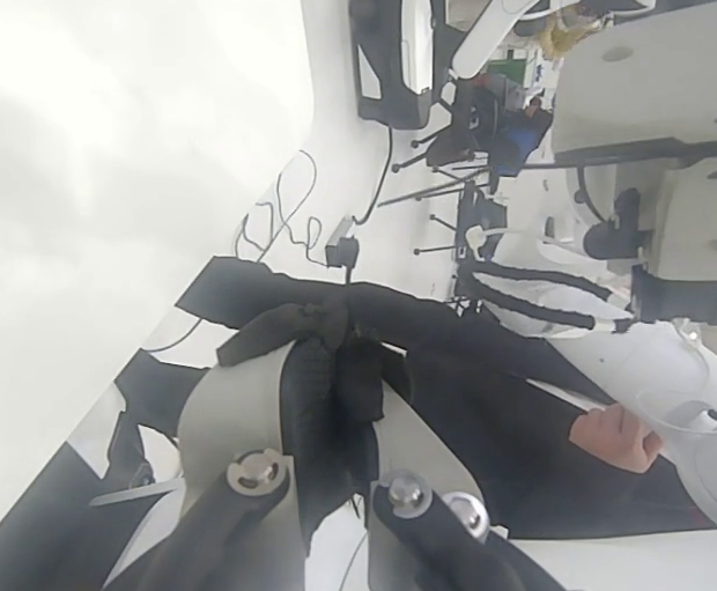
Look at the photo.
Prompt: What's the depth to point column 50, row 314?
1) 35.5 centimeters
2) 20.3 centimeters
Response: 1

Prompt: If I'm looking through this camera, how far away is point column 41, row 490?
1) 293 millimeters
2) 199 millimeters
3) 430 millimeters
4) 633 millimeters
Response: 4

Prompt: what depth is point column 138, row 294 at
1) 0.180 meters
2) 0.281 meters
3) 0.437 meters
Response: 3

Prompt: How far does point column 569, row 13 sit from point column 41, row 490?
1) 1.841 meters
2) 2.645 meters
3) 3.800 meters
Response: 2

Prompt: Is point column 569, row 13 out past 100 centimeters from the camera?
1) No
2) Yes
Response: 2

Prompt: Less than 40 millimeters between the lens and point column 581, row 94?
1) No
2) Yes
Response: 1

